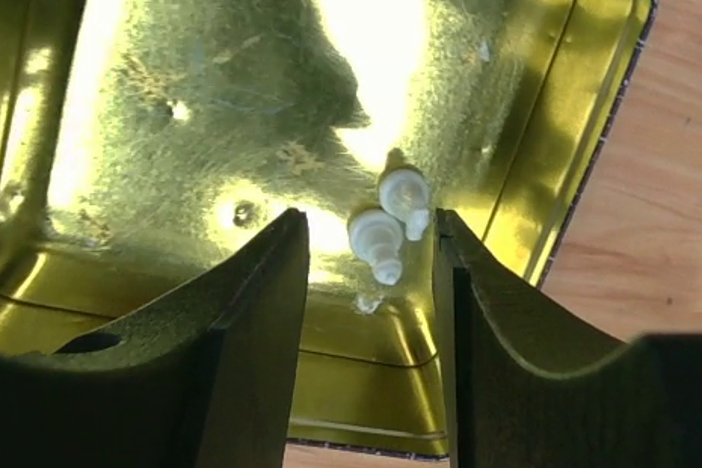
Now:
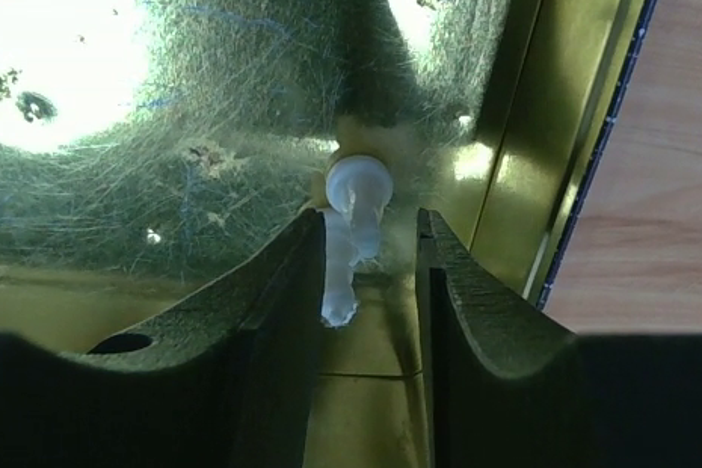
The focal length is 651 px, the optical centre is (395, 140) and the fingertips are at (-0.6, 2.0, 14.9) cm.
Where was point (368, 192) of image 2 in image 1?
[412, 197]
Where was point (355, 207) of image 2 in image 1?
[402, 208]
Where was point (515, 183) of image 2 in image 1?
[519, 201]
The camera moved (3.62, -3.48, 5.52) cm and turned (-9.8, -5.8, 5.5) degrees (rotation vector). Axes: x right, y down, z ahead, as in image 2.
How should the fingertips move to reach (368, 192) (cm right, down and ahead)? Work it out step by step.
Same point in image 1: (412, 197)
Lens distortion: small
With the camera's turn undone = (412, 197) rotated by (9.8, 5.8, -5.5) degrees = (478, 80)
Parallax in y = 80 - 192 = -112 px
Pixels from centre = 80 - 140 = -60 px
Depth = (focal length * move down - pixels from centre * move ahead) / parallax = (651 * (-3.48) - (-60) * 5.52) / (-112) = (-2265.48 - (-331.2)) / (-112) = -1934.28 / (-112) = 17.3 cm
Right of the camera = (x - centre x) * depth / focal length = (368 - 395) * 17.3 / 651 = -0.7 cm
Down from the camera = (y - centre y) * depth / focal length = (192 - 140) * 17.3 / 651 = 1.4 cm
Offset = (right, down, depth) - fingertips = (-0.7, 1.4, 17.3) - (-0.6, 2.0, 14.9) = (-0.1, -0.6, 2.4) cm
Would closing now pinch that exact spot? no
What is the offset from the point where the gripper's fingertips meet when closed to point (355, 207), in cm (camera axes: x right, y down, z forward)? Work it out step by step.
Same point in image 1: (402, 208)
Lens distortion: small
With the camera's turn undone = (402, 208) rotated by (9.8, 5.8, -5.5) degrees = (469, 92)
Parallax in y = 92 - 207 = -115 px
Pixels from centre = 92 - 140 = -48 px
Depth = (focal length * move down - pixels from centre * move ahead) / parallax = (651 * (-3.48) - (-48) * 5.52) / (-115) = (-2265.48 - (-264.96)) / (-115) = -2000.52 / (-115) = 17.4 cm
Right of the camera = (x - centre x) * depth / focal length = (355 - 395) * 17.4 / 651 = -1.1 cm
Down from the camera = (y - centre y) * depth / focal length = (207 - 140) * 17.4 / 651 = 1.8 cm
Offset = (right, down, depth) - fingertips = (-1.1, 1.8, 17.4) - (-0.6, 2.0, 14.9) = (-0.5, -0.2, 2.5) cm
Would closing now pinch that exact spot? no
